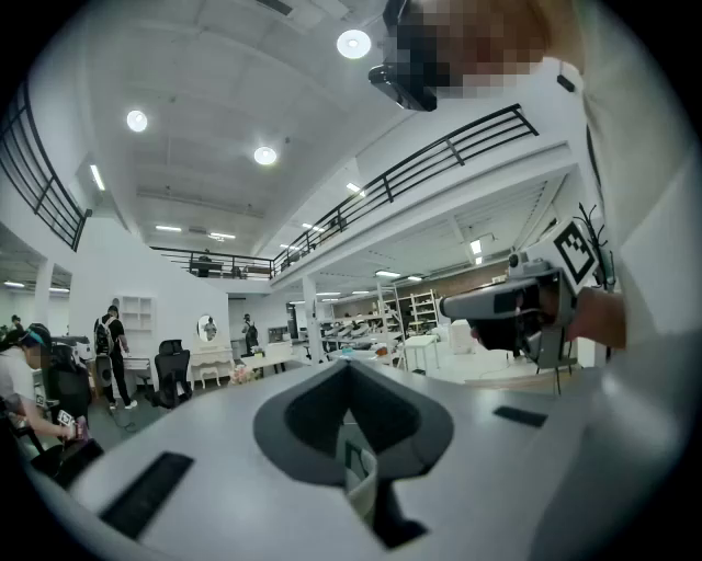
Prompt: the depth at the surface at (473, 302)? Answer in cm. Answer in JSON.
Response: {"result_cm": 13.9}

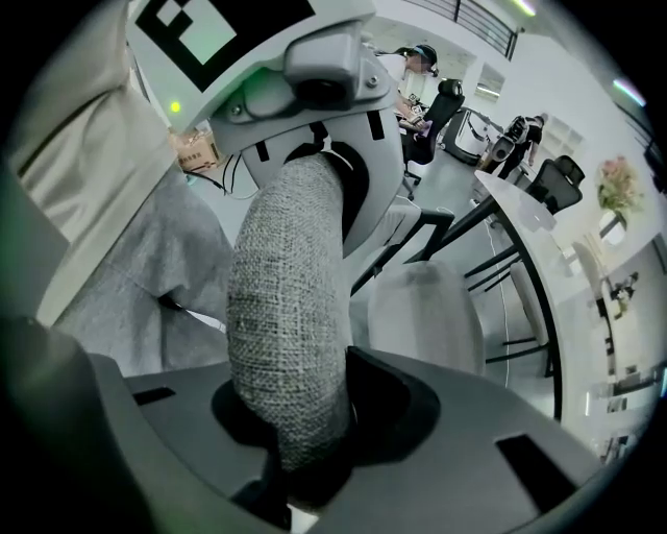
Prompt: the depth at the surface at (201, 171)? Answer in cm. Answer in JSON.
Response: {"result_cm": 174.3}

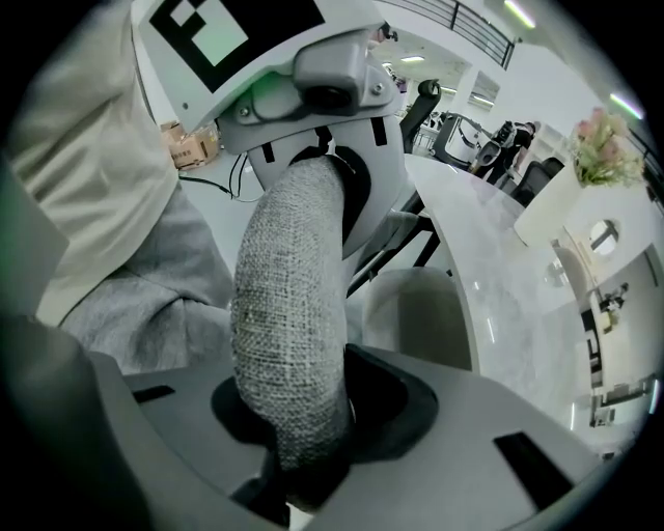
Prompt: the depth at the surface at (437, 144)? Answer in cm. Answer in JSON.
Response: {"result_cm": 241.8}

